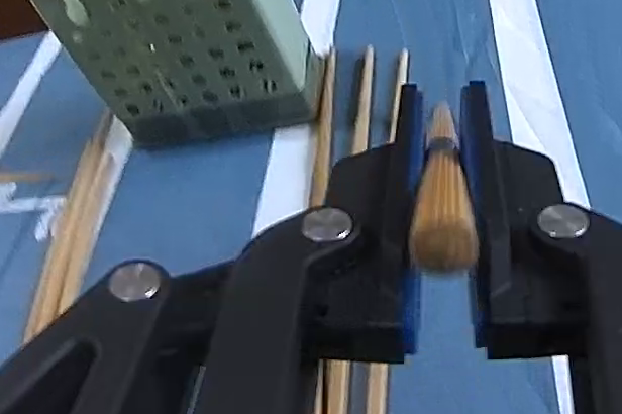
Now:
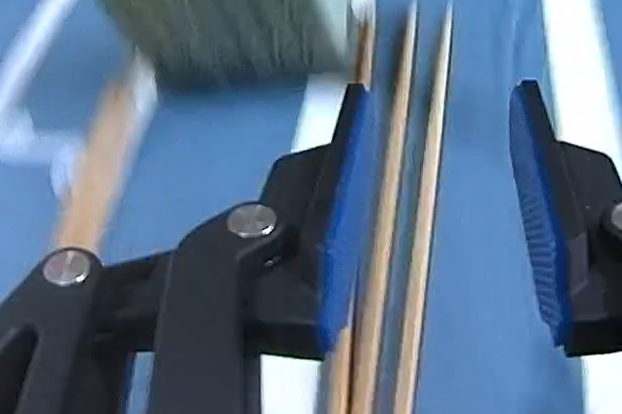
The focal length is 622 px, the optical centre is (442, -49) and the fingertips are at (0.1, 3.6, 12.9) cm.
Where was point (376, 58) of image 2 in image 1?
[336, 98]
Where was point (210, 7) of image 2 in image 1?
[177, 59]
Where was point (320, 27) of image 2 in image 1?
[282, 73]
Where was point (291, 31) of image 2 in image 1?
[255, 79]
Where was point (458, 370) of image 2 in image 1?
[428, 379]
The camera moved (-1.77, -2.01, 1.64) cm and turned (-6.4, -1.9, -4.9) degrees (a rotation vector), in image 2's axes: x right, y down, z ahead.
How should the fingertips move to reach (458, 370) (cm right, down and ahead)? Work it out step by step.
In image 1: (428, 379)
Lens distortion: noticeable, but triangulation still works here
Corrected for the turn = (428, 379) rotated by (6.4, 1.9, 4.9) degrees = (418, 282)
Disparity in y = 282 − 370 = -88 px
Pixels from centre = 282 − (-49) = 331 px
Depth = (focal length × move down − pixels from centre × move ahead) ÷ disparity = (622 × (-2.01) − 331 × 1.64) ÷ (-88) = (-1250.22 − 542.84) ÷ (-88) = -1793.06 ÷ (-88) = 20.4 cm
Right of the camera ≈ 0.7 cm
Down from the camera ≈ 16.5 cm
Offset = (right, down, depth) − fingertips = (0.7, 16.5, 20.4) − (0.1, 3.6, 12.9) = (0.6, 12.9, 7.5) cm
Between the fingers? no
